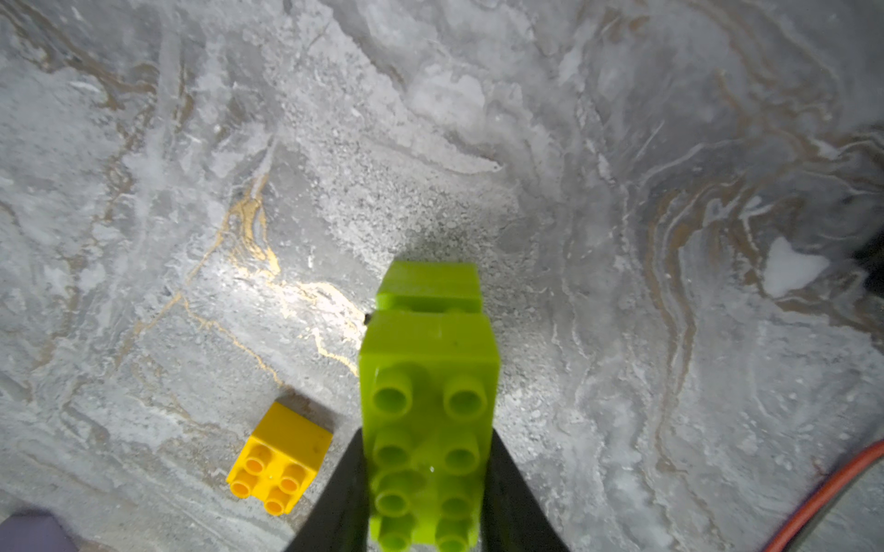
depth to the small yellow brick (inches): 5.0
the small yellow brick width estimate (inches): 1.2
